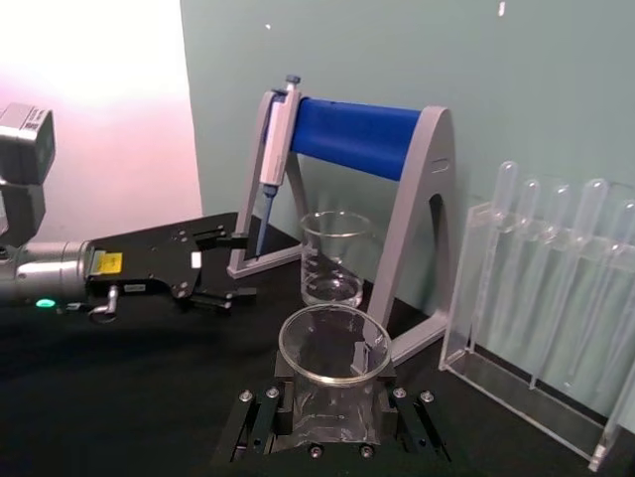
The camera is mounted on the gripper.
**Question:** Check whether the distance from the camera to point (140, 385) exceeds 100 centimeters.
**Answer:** no

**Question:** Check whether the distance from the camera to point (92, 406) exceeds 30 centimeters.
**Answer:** yes

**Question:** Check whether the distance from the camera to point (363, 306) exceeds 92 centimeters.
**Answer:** no

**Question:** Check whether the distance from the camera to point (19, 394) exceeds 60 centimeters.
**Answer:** no

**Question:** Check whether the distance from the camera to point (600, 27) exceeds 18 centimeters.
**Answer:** yes

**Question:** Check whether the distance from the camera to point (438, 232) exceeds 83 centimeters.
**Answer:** no

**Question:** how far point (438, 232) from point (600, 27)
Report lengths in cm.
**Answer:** 21.8 centimeters

